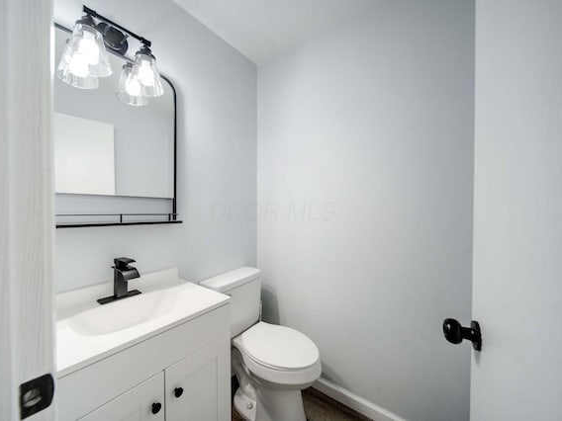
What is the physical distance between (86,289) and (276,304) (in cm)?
120

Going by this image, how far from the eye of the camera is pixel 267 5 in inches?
49.4

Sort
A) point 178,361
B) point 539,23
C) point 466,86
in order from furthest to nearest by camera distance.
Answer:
1. point 466,86
2. point 178,361
3. point 539,23

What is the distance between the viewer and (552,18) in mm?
412

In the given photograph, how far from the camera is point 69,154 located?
866 millimetres

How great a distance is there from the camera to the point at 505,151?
19.5 inches

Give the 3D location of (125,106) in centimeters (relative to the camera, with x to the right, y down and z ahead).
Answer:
(-76, -51, 104)

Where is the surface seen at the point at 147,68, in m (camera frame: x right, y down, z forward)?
(-0.64, -0.68, 1.02)

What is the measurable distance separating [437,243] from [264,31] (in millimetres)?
1646

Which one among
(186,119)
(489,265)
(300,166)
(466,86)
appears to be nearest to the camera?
(489,265)

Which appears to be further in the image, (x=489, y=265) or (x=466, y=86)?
(x=466, y=86)

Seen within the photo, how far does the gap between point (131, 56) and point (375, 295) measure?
5.98 ft

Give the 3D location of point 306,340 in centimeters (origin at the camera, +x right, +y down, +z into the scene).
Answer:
(14, 74, 127)

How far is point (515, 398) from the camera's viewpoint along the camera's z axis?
18.0 inches

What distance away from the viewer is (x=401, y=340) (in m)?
1.24

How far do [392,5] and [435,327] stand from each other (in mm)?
1728

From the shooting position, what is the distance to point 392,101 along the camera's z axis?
4.09ft

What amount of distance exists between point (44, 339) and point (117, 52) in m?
1.24

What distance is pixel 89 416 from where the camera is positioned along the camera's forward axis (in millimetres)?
592

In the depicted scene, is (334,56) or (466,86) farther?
(334,56)

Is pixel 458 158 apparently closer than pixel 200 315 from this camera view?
No

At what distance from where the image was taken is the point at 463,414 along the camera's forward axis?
1.07 m

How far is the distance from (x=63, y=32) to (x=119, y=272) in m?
1.00
